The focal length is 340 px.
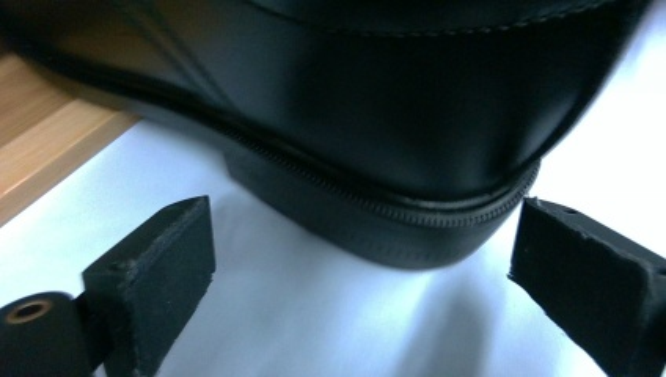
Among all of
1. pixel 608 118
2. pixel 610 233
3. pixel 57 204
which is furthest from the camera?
pixel 608 118

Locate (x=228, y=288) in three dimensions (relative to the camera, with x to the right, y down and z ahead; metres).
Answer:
(-0.033, 0.032, 0.108)

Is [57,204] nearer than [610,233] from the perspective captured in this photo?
No

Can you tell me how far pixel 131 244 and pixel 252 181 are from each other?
0.160 ft

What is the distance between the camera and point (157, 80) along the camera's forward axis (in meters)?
0.098

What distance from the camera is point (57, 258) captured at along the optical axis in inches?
4.37

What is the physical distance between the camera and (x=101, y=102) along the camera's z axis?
0.133 m

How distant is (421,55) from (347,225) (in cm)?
4.6

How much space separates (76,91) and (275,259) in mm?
104

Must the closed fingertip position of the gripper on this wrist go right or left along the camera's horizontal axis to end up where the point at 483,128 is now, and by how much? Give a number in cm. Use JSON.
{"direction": "right", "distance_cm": 2.5}

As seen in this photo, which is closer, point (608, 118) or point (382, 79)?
point (382, 79)

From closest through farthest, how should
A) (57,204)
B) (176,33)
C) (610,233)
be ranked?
(610,233) → (176,33) → (57,204)

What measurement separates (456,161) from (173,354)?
0.097 metres

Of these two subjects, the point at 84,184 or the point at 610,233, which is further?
the point at 84,184

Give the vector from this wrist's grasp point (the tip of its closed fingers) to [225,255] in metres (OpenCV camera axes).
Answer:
(-0.046, 0.016, 0.001)

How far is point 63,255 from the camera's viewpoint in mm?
112

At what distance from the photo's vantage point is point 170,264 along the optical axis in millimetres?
70

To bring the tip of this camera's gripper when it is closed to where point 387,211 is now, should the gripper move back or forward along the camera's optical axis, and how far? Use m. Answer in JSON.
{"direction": "back", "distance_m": 0.030}

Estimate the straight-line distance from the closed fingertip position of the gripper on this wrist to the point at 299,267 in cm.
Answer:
2.9

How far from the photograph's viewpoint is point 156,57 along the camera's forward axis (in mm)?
90

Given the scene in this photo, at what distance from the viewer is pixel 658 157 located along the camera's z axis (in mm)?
144

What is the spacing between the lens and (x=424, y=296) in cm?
11.0

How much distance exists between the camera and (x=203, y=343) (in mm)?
100

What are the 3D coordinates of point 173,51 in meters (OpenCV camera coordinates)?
(-0.040, -0.035, 0.086)

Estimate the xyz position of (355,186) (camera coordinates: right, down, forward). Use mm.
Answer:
(6, 0, 84)

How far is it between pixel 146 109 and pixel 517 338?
0.135 metres

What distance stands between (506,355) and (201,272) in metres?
0.092
